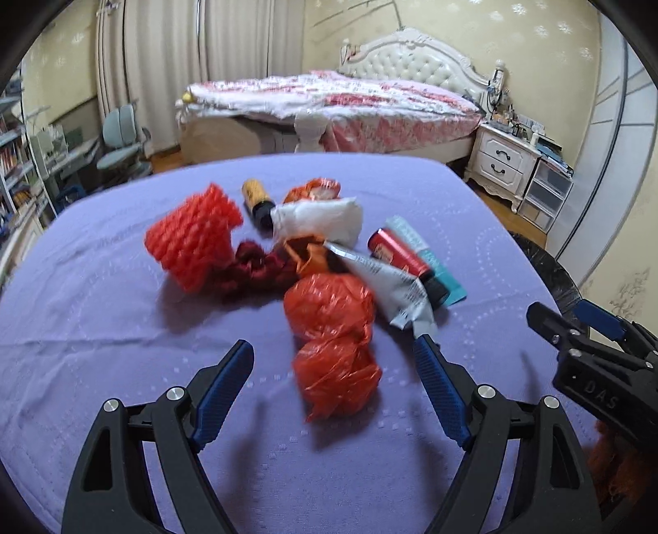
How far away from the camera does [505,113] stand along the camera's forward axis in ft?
4.547

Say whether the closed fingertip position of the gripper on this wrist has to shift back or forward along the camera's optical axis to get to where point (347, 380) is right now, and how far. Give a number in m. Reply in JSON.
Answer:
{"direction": "back", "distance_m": 0.031}

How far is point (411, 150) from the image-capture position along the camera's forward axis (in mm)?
1072

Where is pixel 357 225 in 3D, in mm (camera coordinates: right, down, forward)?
(19, -36, 177)

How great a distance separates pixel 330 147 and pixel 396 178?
485 millimetres

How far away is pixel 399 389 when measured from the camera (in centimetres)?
12.5

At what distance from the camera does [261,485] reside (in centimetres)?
8.6

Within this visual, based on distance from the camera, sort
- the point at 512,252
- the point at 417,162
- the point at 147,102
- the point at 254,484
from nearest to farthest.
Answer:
the point at 254,484, the point at 512,252, the point at 417,162, the point at 147,102

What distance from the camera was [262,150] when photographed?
844mm

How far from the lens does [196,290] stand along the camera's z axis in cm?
15.1

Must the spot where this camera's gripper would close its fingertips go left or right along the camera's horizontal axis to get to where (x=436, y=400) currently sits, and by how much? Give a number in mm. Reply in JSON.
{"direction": "right", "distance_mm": 40}

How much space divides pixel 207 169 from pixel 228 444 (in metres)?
0.345

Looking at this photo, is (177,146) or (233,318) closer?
(233,318)

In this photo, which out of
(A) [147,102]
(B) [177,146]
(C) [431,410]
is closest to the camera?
(C) [431,410]

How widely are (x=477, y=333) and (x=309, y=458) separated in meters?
0.129

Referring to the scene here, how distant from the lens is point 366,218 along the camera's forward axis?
0.229 meters

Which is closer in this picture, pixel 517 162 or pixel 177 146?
pixel 517 162

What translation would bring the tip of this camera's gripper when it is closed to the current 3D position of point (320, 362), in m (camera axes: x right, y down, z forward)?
(-0.004, 0.000, -0.031)

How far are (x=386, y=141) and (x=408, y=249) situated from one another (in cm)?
93.1

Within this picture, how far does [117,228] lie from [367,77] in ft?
9.697

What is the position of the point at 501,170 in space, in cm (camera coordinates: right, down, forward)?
(129.4, -80.3, 147.1)

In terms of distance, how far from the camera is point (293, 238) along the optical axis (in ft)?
0.488

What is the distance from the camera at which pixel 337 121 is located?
68.8 centimetres

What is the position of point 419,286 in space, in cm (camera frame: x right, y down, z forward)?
(4.9, 0.6, 13.5)

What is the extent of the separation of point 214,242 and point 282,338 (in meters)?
0.074

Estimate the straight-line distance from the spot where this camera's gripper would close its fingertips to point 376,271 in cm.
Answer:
4.6

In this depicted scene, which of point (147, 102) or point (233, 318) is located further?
point (147, 102)
